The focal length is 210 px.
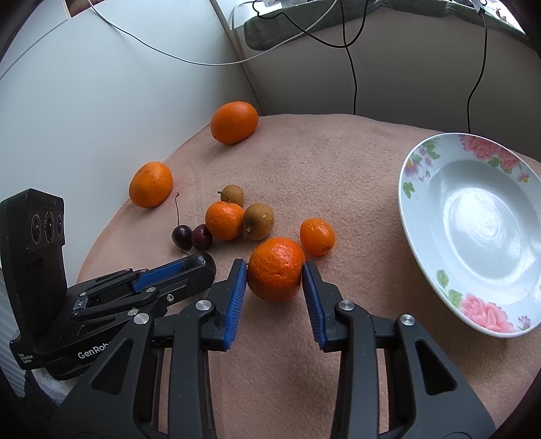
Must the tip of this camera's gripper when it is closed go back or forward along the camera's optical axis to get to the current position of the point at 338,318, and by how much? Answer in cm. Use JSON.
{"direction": "back", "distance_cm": 5.6}

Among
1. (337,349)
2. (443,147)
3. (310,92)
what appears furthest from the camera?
(310,92)

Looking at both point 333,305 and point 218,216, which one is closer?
point 333,305

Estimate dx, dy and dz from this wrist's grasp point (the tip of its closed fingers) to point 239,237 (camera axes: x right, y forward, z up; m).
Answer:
(-0.030, 0.053, 0.015)

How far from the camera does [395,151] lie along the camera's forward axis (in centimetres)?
18.4

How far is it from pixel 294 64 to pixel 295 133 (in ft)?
0.732

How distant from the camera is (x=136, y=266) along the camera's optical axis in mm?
202

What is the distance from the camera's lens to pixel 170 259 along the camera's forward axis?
0.631 feet

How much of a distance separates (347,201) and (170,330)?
6.08 inches

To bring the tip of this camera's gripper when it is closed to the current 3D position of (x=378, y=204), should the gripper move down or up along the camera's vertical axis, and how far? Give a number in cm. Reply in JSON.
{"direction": "up", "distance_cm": 4.4}

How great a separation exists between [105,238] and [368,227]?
370mm

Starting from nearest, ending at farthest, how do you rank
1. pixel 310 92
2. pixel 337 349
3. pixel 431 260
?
pixel 337 349 → pixel 431 260 → pixel 310 92

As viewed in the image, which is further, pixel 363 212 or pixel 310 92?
pixel 310 92

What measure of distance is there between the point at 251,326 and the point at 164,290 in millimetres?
62

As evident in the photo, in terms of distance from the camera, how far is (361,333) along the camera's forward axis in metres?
0.061

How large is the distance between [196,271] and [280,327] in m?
0.069

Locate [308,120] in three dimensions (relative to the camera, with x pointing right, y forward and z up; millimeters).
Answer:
(51, 274, 133)

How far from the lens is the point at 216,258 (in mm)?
176

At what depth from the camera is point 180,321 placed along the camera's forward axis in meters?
0.065

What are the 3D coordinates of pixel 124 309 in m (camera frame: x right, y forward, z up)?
(-0.084, 0.087, -0.055)

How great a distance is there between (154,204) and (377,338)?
0.296 metres

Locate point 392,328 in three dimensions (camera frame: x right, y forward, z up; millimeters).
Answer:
(49, 65, -47)

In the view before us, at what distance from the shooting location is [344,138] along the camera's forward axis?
22.1 centimetres

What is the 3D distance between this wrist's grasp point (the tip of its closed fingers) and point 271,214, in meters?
0.051

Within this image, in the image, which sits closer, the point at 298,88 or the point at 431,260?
the point at 431,260

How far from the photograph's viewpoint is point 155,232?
0.230m

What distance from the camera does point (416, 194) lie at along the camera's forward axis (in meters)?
0.120
